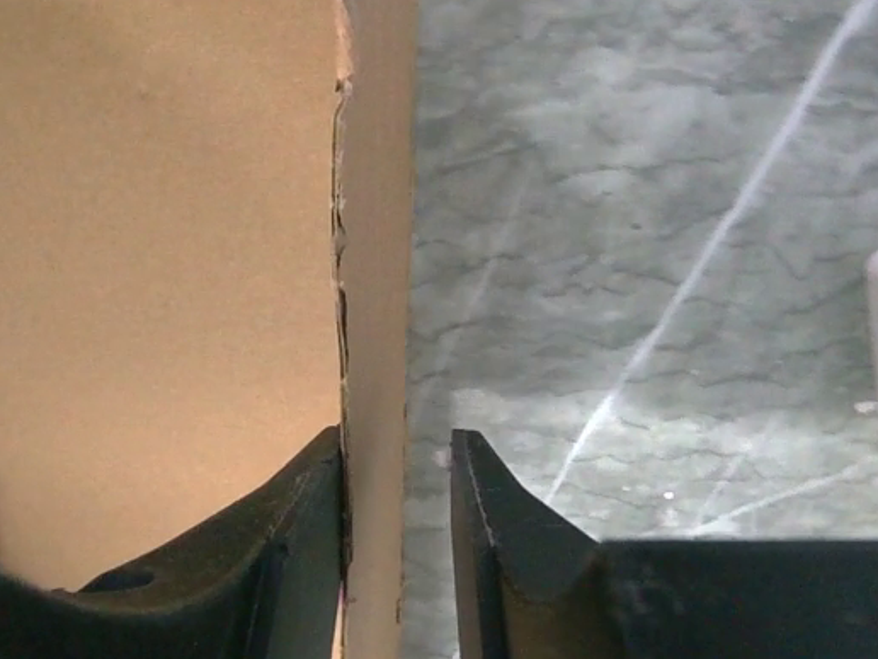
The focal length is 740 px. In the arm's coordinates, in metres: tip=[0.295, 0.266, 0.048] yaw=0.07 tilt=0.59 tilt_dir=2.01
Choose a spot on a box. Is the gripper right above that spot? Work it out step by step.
Box: pixel (140, 99)
Where the gripper would land: (444, 382)
Error right in the picture ≈ -0.068 m
Error up in the picture ≈ 0.066 m
Picture right, in the arm's axes = (cos(yaw), sin(yaw)) = (cos(0.07), sin(0.07)) = (0.998, 0.070)
Picture up, in the arm's axes = (-sin(yaw), cos(yaw)) = (-0.070, 0.998)
Move = error right × picture right + error up × picture up = -0.068 × (0.998, 0.070) + 0.066 × (-0.070, 0.998) = (-0.072, 0.061) m
New position = tip + move = (0.295, 0.266) + (-0.072, 0.061) = (0.223, 0.327) m
Length of the move = √((-0.072)² + 0.061²) = 0.094 m
Lined up (within 0.02 m)? 0.094 ≥ 0.02, so no
